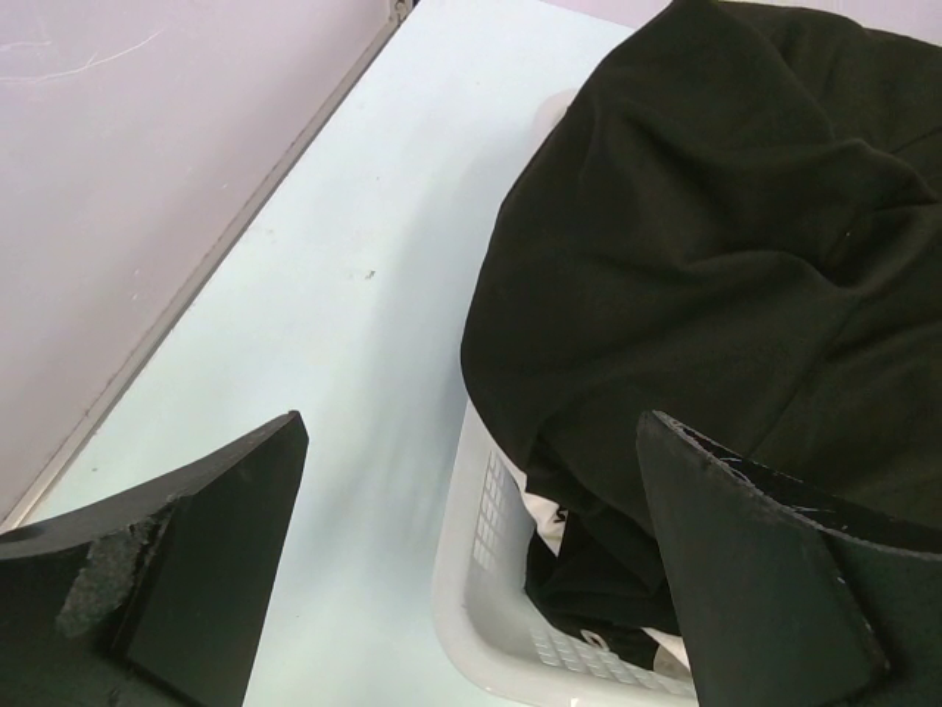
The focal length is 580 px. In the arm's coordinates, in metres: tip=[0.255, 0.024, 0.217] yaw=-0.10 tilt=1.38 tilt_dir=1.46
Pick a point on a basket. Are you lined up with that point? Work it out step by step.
Basket: pixel (495, 637)
Where the gripper would land, going straight down: (460, 523)
Offset right in the picture: about 0.014 m
Offset up in the picture: about -0.044 m
Picture right, in the arm's axes = (cos(yaw), sin(yaw)) = (cos(-0.10), sin(-0.10)) = (0.995, -0.100)
Picture up, in the arm's axes = (-sin(yaw), cos(yaw)) = (0.100, 0.995)
Move = offset right * picture right + offset up * picture up = 0.014 * (0.995, -0.100) + (-0.044) * (0.100, 0.995) = (0.010, -0.045) m
Goal = tip + move = (0.255, 0.024) + (0.010, -0.045) = (0.265, -0.021) m
Length of the move = sqrt(0.010^2 + (-0.045)^2) = 0.046 m
Lined up (within 0.02 m)? 0.046 >= 0.02, so no
